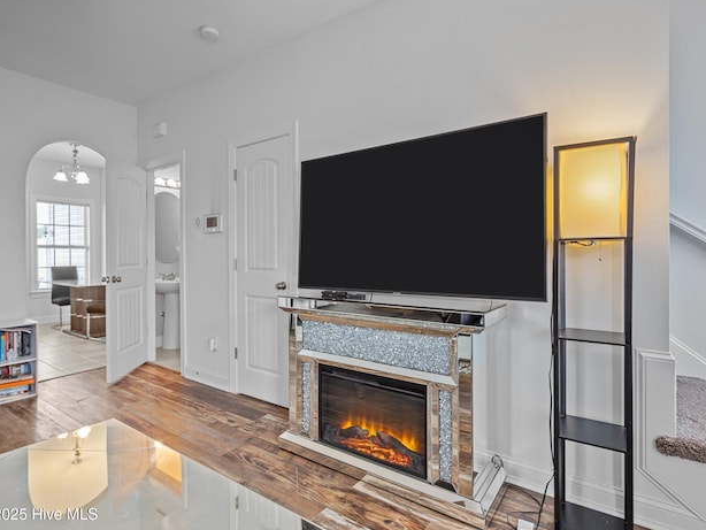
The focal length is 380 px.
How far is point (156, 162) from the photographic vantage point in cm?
395

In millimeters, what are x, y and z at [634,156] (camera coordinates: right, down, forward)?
(1121, -432, 1552)

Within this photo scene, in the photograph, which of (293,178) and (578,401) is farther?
(293,178)

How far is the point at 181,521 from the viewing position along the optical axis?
133 centimetres

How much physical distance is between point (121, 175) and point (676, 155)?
4396 millimetres

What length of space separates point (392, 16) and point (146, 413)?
10.6ft

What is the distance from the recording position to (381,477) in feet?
6.51

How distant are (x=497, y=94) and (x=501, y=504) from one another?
204 cm

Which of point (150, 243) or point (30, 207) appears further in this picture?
point (30, 207)

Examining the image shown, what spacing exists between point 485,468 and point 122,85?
432 centimetres

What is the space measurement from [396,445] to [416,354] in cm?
52

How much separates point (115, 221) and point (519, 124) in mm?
3641

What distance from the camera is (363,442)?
6.99 feet

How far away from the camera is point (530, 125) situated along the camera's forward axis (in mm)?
1690

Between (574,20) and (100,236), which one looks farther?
(100,236)

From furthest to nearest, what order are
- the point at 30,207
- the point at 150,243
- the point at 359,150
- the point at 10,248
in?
the point at 30,207, the point at 150,243, the point at 10,248, the point at 359,150

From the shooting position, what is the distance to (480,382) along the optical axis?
2094mm

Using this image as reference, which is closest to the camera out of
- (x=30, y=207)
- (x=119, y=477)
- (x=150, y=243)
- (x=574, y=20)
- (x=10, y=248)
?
(x=119, y=477)

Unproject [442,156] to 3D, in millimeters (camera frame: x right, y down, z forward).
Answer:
(450, -548, 1954)

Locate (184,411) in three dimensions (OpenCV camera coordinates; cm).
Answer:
(-128, 111, 290)

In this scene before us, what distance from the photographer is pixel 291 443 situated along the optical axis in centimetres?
234

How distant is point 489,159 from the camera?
1811 mm

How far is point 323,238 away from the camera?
2.40m
